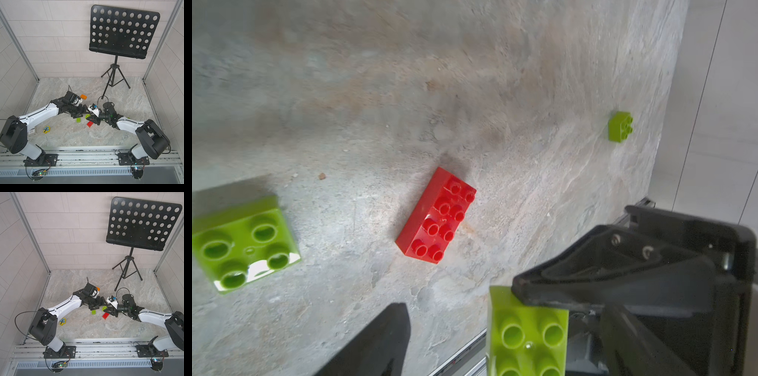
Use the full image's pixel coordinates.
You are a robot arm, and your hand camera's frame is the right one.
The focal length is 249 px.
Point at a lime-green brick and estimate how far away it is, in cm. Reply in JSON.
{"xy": [527, 337], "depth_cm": 10.2}
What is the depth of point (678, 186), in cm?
60.5
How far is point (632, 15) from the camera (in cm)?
32.8
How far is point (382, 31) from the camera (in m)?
0.145
